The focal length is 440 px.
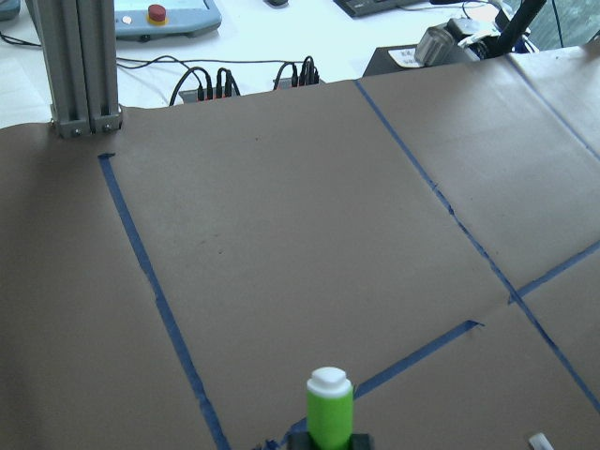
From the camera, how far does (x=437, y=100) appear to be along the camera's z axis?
73.7 cm

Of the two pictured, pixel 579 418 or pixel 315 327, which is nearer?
pixel 315 327

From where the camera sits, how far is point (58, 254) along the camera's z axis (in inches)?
16.08

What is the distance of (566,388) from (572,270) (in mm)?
183

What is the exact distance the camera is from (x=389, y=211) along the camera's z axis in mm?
565

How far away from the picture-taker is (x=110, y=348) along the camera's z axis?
0.378 m

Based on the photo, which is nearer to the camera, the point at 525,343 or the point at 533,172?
the point at 525,343

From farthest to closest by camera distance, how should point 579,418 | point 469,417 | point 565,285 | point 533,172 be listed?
point 533,172 → point 565,285 → point 579,418 → point 469,417

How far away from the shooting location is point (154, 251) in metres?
0.439

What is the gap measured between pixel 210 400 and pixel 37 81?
538 millimetres

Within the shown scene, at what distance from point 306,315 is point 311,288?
3.2 cm

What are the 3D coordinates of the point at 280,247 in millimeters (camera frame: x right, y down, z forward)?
(-22, 23, 485)

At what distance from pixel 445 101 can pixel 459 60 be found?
212 mm

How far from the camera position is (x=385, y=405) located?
1.385ft

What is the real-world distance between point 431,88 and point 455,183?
8.33 inches

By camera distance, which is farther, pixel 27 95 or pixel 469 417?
pixel 27 95

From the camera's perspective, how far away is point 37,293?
1.262 ft

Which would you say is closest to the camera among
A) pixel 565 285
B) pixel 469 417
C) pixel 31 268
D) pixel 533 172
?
pixel 31 268

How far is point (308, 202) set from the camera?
0.534m

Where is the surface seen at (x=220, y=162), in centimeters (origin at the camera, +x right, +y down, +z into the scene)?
(-9.6, -7.8, 52.6)

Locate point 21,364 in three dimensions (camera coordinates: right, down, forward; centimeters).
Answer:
(-22.6, 11.1, 35.1)

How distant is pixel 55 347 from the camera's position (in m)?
0.366

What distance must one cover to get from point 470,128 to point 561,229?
0.210 meters
